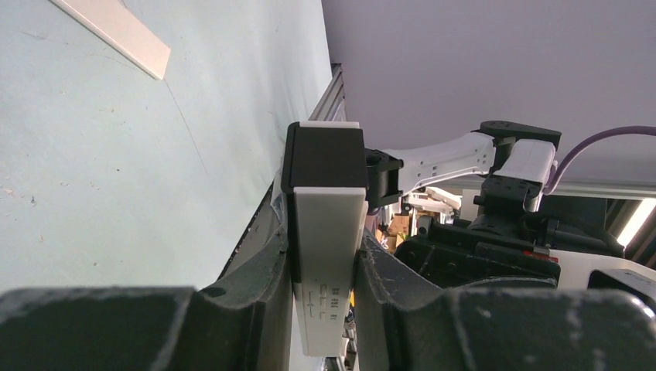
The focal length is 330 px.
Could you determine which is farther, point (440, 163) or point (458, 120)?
point (458, 120)

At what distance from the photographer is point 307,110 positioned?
1.834 ft

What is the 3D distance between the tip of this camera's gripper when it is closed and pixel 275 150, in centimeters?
31.8

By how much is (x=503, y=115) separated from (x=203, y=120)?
642 millimetres

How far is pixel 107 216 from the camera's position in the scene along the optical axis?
8.50 inches

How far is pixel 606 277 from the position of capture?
0.725ft

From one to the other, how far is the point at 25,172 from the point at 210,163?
155 mm

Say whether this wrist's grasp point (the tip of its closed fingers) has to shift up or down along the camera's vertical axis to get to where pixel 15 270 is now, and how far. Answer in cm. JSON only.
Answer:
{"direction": "down", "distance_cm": 2.4}

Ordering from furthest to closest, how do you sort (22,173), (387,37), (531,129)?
(387,37) > (531,129) > (22,173)

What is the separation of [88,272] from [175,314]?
22.2cm

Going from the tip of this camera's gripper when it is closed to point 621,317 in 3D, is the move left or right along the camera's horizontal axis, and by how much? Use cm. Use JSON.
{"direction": "right", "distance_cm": 3.0}

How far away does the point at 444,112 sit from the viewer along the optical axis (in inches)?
29.12

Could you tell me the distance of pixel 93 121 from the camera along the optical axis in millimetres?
203

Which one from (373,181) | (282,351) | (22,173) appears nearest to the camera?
(282,351)

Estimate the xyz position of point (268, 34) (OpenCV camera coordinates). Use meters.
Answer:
(-0.078, -0.189, 0.413)

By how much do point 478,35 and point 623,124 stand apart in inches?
14.00

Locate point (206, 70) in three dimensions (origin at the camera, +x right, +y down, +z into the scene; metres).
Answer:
(-0.113, -0.106, 0.304)

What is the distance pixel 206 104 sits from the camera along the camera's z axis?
12.02 inches

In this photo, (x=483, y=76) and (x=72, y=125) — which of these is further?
(x=483, y=76)

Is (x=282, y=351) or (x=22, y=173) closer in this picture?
(x=282, y=351)

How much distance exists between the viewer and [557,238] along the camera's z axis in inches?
11.12

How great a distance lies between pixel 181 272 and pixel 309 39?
0.42m

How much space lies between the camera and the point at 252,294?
70 millimetres

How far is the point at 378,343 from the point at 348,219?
37 millimetres

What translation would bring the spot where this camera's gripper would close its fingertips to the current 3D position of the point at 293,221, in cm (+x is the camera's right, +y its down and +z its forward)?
(-0.9, -0.9, -5.4)

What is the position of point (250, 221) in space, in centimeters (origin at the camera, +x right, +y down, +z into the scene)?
(-9.6, 4.3, 39.8)

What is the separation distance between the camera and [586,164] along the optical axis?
2.432ft
